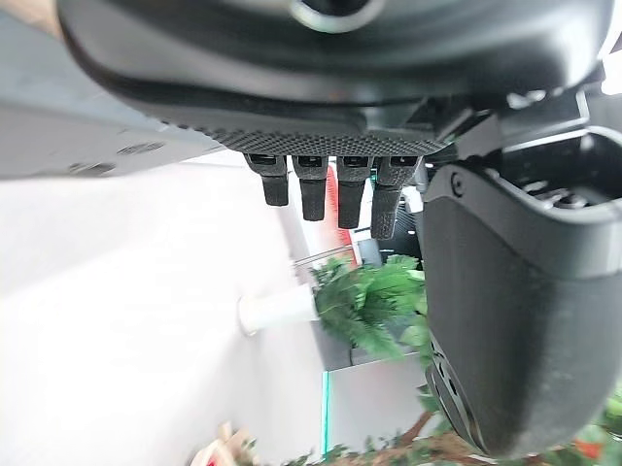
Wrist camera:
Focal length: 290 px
Q: Now find how far the point at (226, 130) is from the point at (565, 194).
Options: 67 millimeters | 94 millimeters | 133 millimeters
A: 67 millimeters
Q: How far is the point at (503, 184) from where the picture was taken?
Options: 114 millimeters | 14 millimeters | 28 millimeters | 56 millimeters
A: 56 millimeters
Q: What's the distance to the point at (545, 320) from the camera position?
Options: 58 millimeters | 101 millimeters
A: 58 millimeters
Q: For this image, determine the depth of the point at (440, 187).
Options: 76 millimeters | 38 millimeters
A: 76 millimeters
Q: In this picture, how far from the camera is the point at (226, 130)?
Options: 64 millimeters | 101 millimeters
A: 64 millimeters
